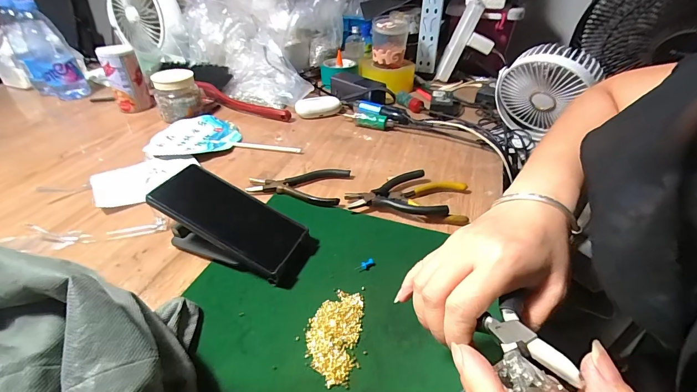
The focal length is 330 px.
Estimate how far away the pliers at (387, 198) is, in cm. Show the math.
Edge pixels: (345, 196), (448, 205)
Physical size across the line of sight ≈ 13.9 cm
Apparent size = √((448 - 345)² + (205 - 196)²) = 103 px
Depth = focal length × physical size / apparent size = 330 × 13.9 / 103 = 44.5 cm
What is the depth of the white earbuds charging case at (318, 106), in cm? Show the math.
Edge pixels: (294, 110), (341, 104)
Physical size across the line of sight ≈ 9.7 cm
Apparent size = √((341 - 294)² + (110 - 104)²) = 47 px
Depth = focal length × physical size / apparent size = 330 × 9.7 / 47 = 68.1 cm
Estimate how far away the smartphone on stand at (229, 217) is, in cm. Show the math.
Edge pixels: (155, 187), (299, 269)
Physical size across the line of sight ≈ 19.0 cm
Apparent size = √((299 - 155)² + (269 - 187)²) = 166 px
Depth = focal length × physical size / apparent size = 330 × 19.0 / 166 = 37.8 cm
